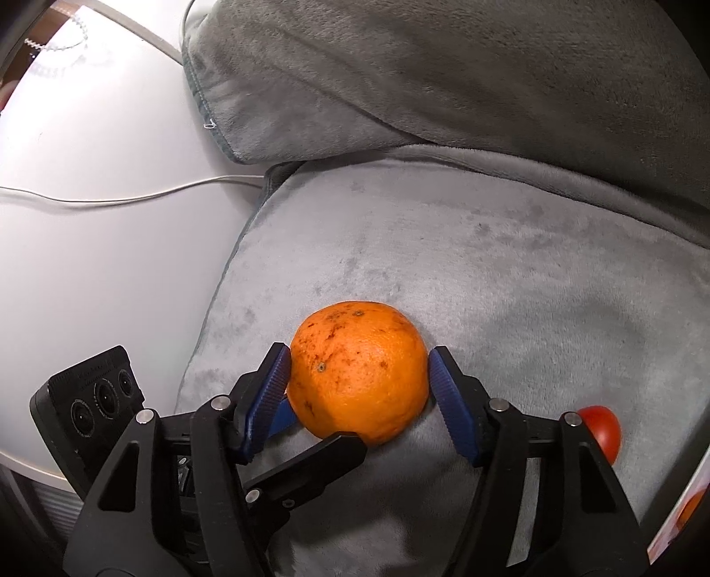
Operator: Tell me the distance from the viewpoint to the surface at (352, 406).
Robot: Roughly 0.099 m.
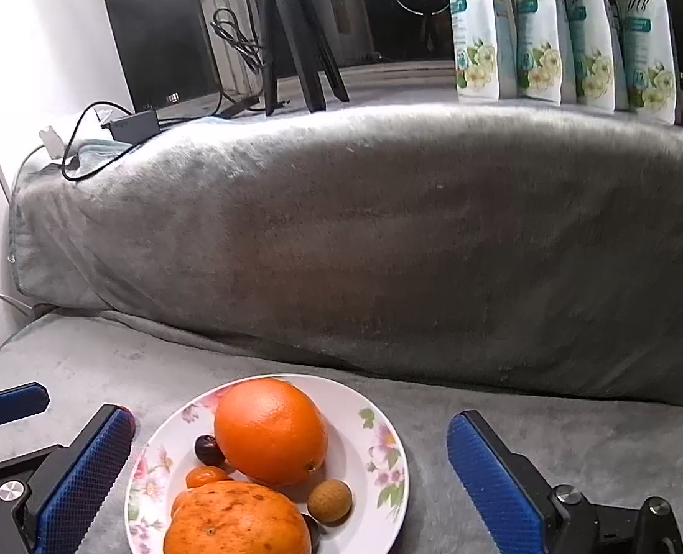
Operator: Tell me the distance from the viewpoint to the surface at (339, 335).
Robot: Roughly 0.301 m.
